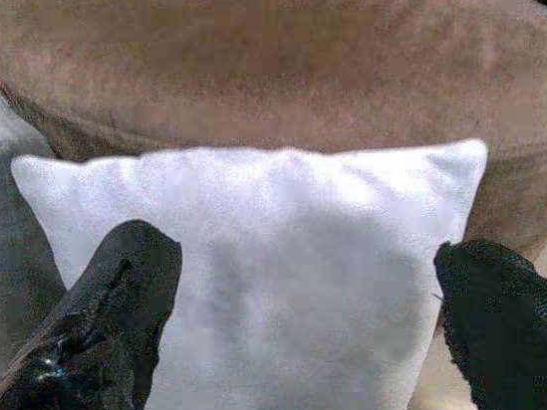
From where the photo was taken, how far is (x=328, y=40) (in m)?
0.310

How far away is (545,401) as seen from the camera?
6.3 centimetres

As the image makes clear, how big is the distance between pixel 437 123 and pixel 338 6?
140mm

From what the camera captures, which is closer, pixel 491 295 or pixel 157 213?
pixel 491 295

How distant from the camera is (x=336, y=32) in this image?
0.316 m

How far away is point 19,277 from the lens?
37.8 cm

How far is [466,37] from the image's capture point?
316 millimetres

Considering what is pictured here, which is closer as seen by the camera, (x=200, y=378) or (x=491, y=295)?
(x=491, y=295)

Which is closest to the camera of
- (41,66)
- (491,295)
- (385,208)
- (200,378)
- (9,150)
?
(491,295)

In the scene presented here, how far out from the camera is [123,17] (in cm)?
36.9

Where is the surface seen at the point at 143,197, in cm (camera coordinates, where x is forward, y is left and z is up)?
(24.7, 7.9, 0.4)

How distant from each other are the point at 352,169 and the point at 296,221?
0.139 ft

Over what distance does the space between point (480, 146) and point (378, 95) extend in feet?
0.299

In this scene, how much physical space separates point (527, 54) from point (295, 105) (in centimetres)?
18.8

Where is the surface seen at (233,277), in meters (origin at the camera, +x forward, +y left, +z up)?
(0.235, 0.023, -0.042)

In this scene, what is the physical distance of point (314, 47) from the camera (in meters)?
0.306

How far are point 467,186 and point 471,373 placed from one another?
15.1cm

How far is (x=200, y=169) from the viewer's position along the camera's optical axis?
24.5cm

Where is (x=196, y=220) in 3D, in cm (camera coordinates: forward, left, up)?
(23.8, 4.5, -0.9)

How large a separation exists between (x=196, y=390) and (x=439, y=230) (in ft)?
0.597

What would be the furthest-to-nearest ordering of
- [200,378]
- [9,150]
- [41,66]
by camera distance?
[41,66] > [9,150] > [200,378]

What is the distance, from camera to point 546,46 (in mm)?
318
